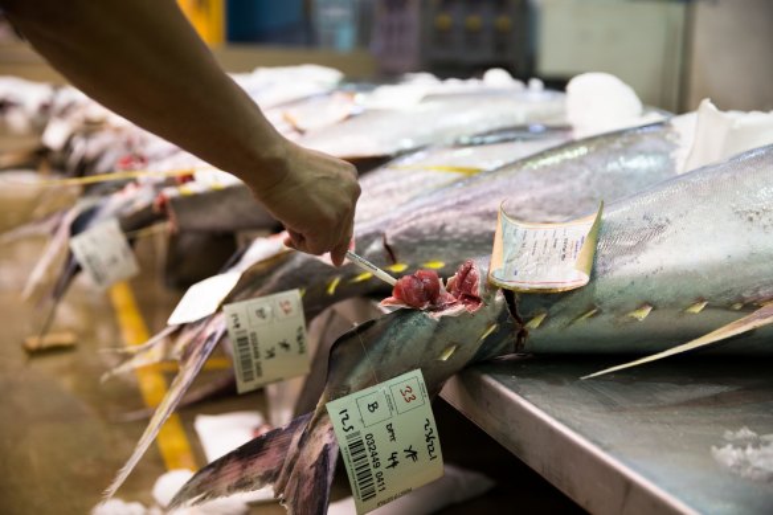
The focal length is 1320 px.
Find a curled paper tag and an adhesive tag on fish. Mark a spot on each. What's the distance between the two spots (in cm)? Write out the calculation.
Curled paper tag: pixel (543, 253), depth ≈ 130.7 cm
Adhesive tag on fish: pixel (387, 440), depth ≈ 121.8 cm
Offset across the image ≈ 23.2 cm
Depth offset = 130.7 - 121.8 = 8.9 cm
Total distance = sqrt(offset across the image^2 + depth offset^2) = sqrt(23.2^2 + 8.9^2) = 24.8 cm
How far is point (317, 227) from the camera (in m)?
1.17
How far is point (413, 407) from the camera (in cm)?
123.3
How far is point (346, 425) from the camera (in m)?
1.20
